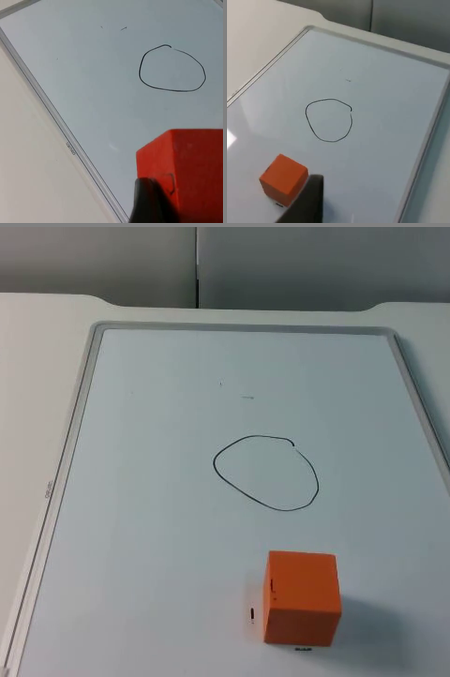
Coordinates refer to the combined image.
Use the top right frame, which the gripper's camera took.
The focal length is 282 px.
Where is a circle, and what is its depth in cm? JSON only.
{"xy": [328, 120], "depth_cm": 52.9}
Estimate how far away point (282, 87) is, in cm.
59.0
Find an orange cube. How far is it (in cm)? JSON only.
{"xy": [283, 177], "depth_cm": 39.3}
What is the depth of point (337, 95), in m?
0.57
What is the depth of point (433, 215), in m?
0.42
